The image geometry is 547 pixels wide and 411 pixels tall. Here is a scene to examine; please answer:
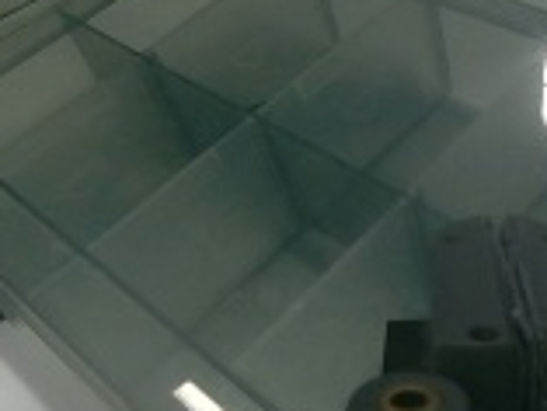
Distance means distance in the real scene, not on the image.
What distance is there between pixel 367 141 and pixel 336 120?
0.038 ft

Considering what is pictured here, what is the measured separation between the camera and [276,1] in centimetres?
21.6

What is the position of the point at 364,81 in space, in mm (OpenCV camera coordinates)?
(22, -30, 185)

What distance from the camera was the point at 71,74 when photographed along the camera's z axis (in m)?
0.222

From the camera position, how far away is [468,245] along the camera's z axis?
94mm

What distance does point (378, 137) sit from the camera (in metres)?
0.168

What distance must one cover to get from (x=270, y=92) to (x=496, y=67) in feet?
0.180

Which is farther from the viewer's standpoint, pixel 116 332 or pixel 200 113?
pixel 200 113

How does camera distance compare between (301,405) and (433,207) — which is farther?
(433,207)

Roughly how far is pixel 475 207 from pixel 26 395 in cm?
12.5

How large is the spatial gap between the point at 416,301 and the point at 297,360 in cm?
2.2

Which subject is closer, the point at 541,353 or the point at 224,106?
the point at 541,353

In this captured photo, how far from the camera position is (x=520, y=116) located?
158 millimetres

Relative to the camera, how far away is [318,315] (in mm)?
131

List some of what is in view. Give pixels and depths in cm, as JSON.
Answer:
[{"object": "box", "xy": [270, 144], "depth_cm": 18.4}]

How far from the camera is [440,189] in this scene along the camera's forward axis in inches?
5.87

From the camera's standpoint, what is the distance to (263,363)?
13.4cm

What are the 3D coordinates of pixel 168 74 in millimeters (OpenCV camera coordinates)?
(-26, -34, 208)
